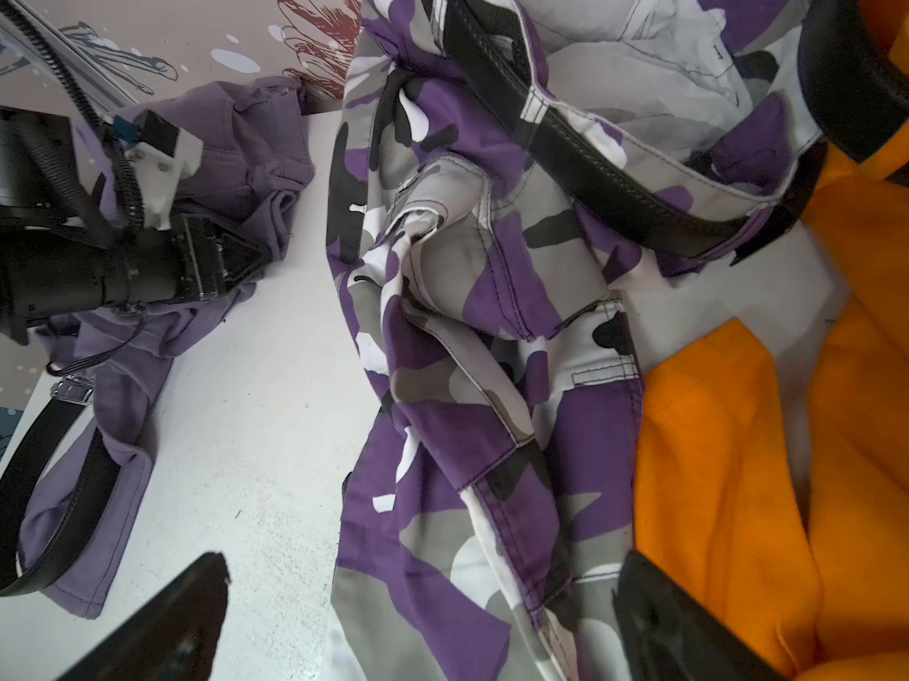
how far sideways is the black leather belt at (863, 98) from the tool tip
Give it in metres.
right by 0.192 m
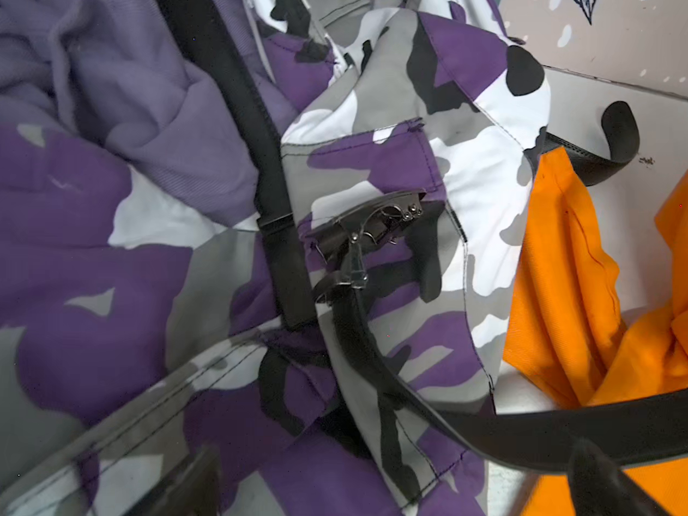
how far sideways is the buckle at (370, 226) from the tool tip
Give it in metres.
left by 0.012 m
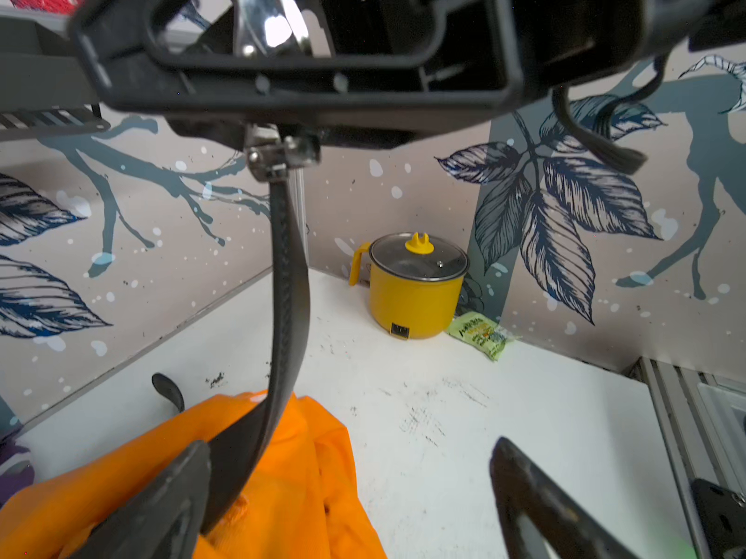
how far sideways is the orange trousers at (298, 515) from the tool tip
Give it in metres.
left by 0.041 m
